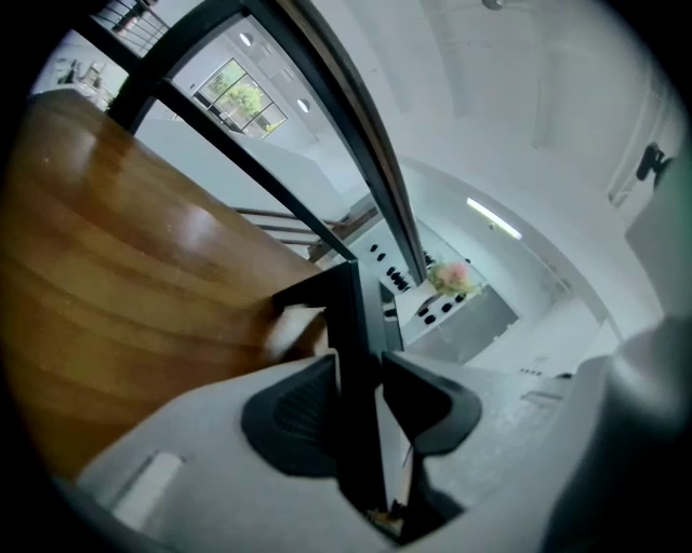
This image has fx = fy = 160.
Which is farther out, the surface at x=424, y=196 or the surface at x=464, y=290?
the surface at x=424, y=196
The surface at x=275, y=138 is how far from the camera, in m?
Somewhere near 4.16 m.
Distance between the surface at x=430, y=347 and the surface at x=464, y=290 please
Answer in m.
roughly 2.99 m
